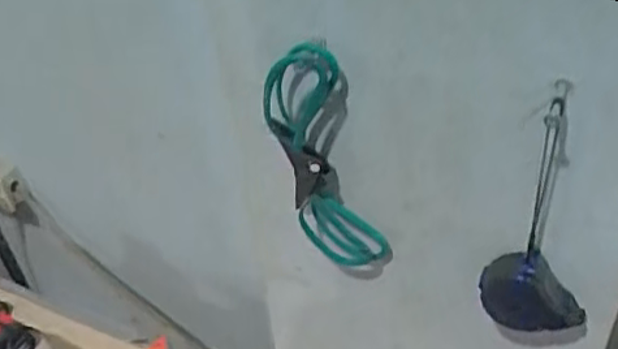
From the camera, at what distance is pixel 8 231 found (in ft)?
4.21

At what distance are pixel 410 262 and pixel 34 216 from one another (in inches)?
29.07

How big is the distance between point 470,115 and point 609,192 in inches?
4.60

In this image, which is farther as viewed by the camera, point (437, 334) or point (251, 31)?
point (437, 334)

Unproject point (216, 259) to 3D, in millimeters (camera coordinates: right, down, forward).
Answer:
(-139, 128, 1111)

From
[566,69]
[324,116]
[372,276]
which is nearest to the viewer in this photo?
[566,69]

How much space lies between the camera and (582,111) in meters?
0.52

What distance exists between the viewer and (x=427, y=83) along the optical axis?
0.56m

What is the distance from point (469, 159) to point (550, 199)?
71mm

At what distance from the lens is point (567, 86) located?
0.51 meters

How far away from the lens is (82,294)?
1.30 m

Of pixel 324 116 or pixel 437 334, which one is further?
pixel 437 334

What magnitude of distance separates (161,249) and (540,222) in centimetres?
68.3

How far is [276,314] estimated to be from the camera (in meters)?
0.88

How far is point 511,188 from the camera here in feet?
1.95

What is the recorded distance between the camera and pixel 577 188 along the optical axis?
56.2 centimetres

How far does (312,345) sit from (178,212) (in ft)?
0.95

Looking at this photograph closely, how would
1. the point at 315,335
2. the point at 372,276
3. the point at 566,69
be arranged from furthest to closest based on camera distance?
the point at 315,335 → the point at 372,276 → the point at 566,69

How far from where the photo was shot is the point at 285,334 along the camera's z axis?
0.90m

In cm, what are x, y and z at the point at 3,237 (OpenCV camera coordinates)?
(-53.6, 11.1, 130.2)

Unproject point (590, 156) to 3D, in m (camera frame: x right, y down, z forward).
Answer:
(0.204, -0.013, 0.538)

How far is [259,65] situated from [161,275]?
55.5cm

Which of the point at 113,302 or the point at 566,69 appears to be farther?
the point at 113,302
